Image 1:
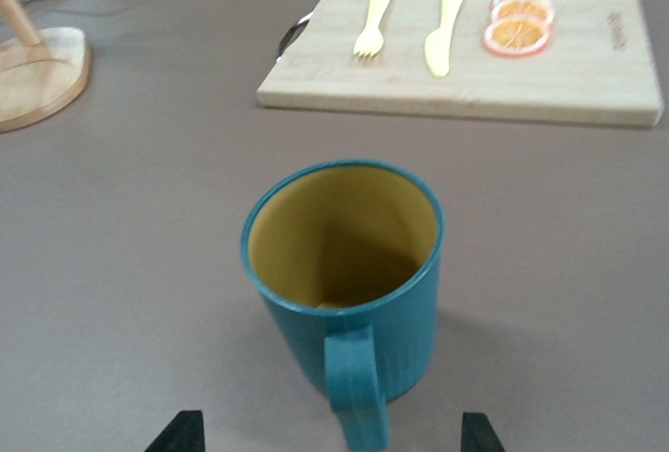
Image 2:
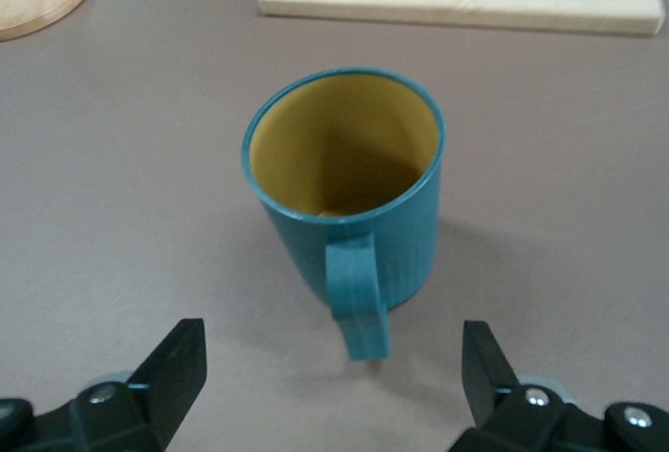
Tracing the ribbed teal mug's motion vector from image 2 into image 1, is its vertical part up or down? Down.
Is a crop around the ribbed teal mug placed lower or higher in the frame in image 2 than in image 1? Higher.
